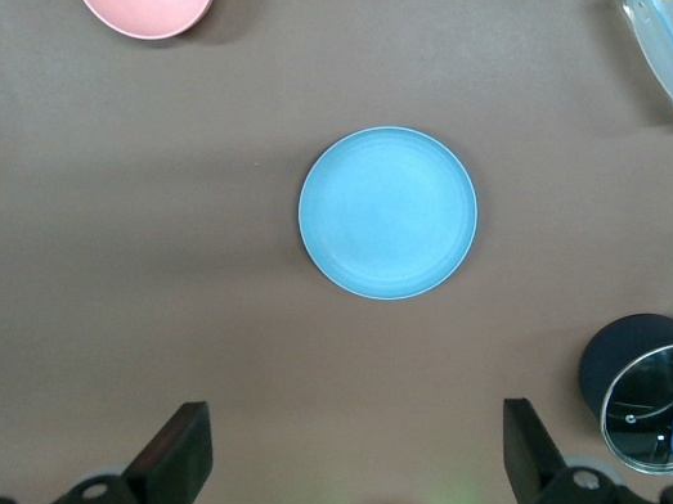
For a student exercise: find the displacement, in the gripper frame, from the fingertips to the blue plate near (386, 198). Give it in centimetres. Format: JSON Positive means right and up and forward.
Answer: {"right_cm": 0.9, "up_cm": 4.2, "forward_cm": 42.4}
